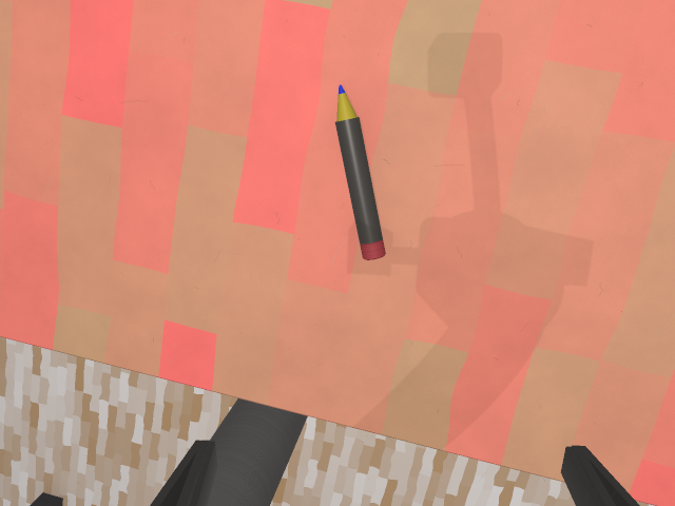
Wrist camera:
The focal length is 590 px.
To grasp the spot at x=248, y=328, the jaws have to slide left.
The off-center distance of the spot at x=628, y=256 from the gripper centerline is 7 inches to the right.
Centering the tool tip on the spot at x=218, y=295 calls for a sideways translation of 4 inches to the left.
